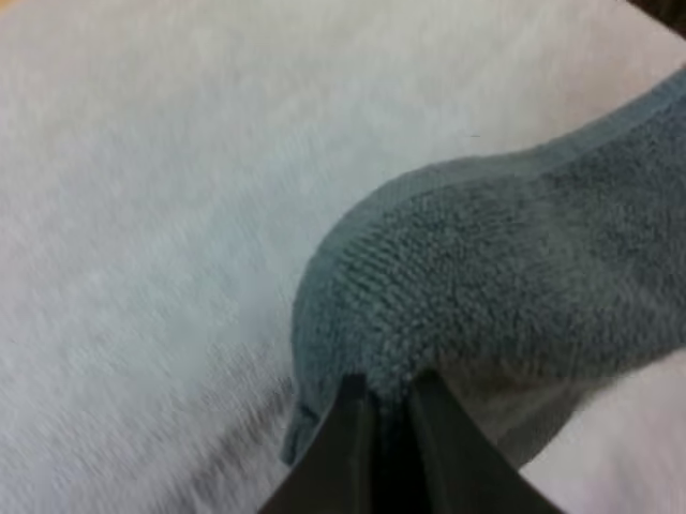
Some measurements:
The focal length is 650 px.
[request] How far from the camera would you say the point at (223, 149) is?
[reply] 47.9cm.
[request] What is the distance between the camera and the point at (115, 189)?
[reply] 46.1cm.
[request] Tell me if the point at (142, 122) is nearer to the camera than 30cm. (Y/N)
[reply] N.
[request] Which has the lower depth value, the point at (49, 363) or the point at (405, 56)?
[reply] The point at (49, 363).
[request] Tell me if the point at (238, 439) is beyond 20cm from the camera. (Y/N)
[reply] Y.
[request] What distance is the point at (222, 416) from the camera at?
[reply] 41.1cm.
